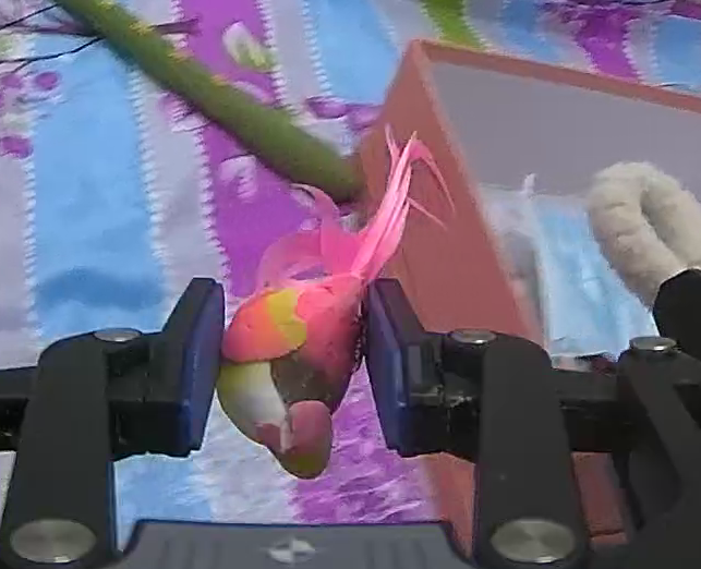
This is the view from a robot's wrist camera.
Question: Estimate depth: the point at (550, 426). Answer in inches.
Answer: 3.4 inches

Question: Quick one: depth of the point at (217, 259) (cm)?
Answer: 49.0 centimeters

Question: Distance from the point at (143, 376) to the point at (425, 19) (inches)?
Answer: 28.0 inches

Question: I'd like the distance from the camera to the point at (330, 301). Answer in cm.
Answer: 14.6 centimeters

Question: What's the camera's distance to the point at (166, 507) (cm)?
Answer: 37.4 centimeters

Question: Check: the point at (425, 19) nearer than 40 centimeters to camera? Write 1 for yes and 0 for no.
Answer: 0

